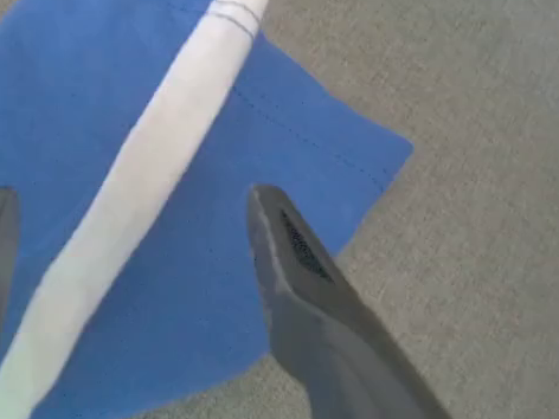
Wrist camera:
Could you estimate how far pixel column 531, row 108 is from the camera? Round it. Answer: About 0.22m
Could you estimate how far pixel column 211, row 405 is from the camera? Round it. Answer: About 0.15m
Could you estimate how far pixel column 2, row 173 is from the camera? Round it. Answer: About 0.13m
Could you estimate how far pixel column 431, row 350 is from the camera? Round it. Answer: About 0.18m
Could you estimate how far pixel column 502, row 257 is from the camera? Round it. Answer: About 0.20m
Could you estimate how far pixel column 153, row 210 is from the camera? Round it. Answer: About 0.14m
